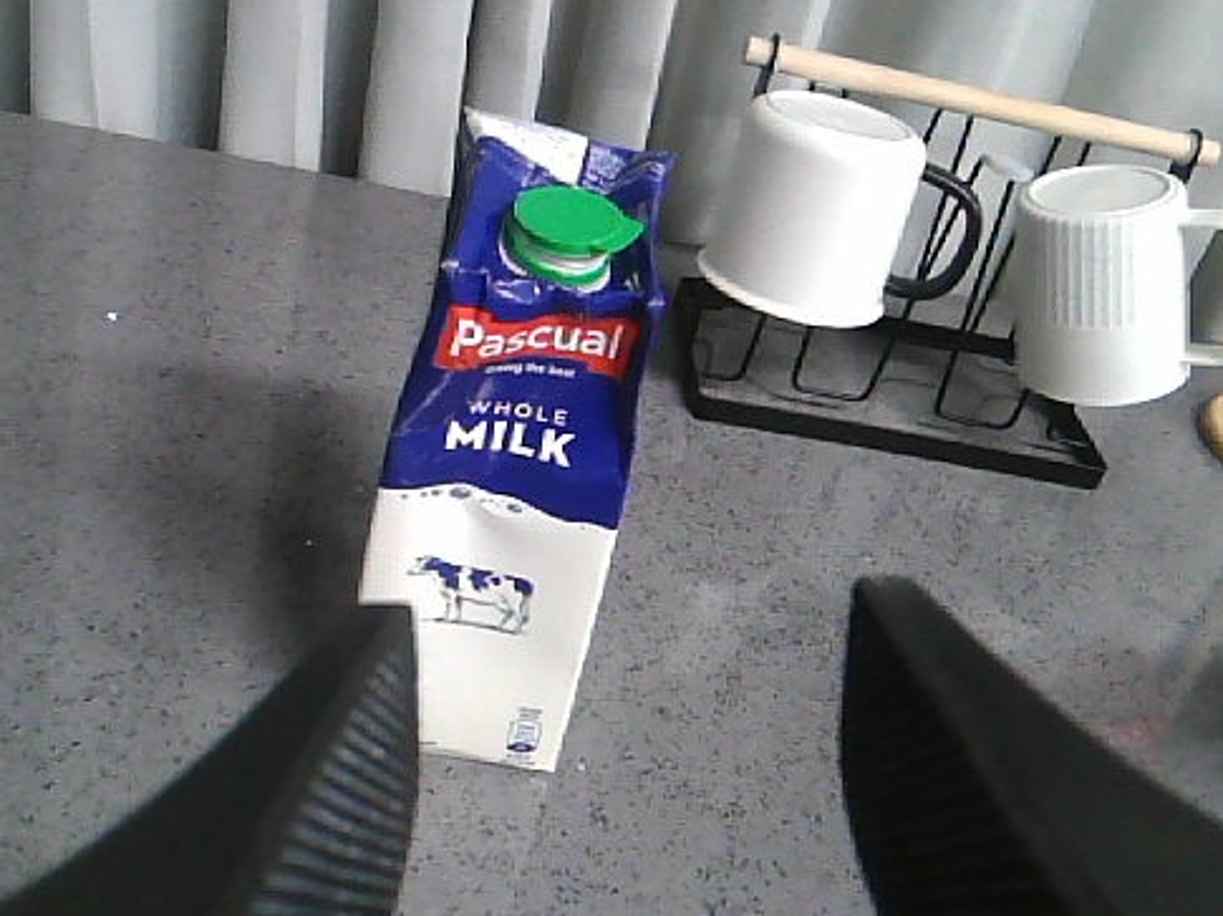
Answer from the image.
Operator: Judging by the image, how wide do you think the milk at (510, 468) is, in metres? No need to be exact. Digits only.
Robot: 0.07
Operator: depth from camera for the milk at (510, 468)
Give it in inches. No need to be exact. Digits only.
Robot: 14
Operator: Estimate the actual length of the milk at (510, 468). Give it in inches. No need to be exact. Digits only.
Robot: 8
